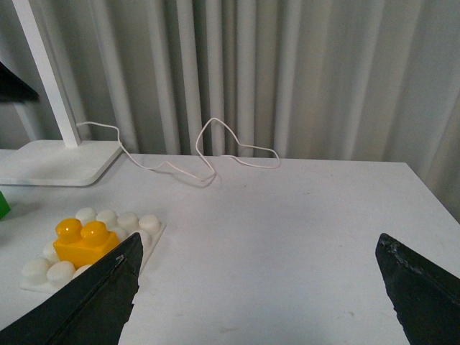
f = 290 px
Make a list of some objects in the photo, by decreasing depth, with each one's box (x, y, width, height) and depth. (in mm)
1. white stand: [0, 140, 121, 46]; 548 mm
2. green toy brick: [0, 192, 11, 27]; 434 mm
3. yellow toy brick: [53, 218, 66, 51]; 311 mm
4. white studded baseplate: [20, 208, 145, 86]; 306 mm

